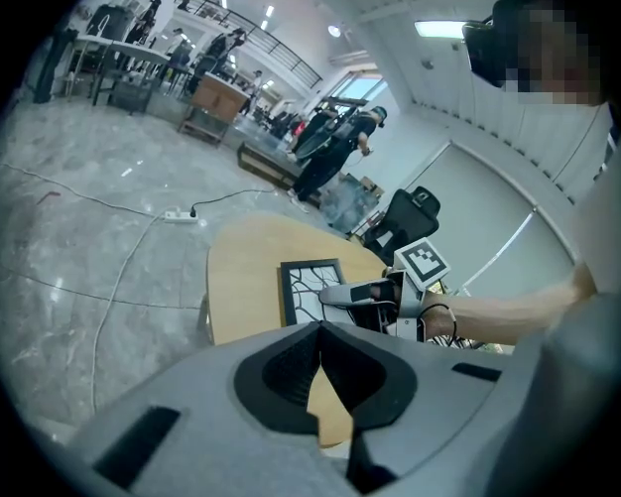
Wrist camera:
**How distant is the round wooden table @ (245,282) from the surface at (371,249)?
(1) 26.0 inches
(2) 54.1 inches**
(2)

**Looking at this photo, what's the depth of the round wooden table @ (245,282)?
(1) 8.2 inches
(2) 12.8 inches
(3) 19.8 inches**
(1)

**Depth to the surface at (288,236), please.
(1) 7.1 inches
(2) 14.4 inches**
(2)

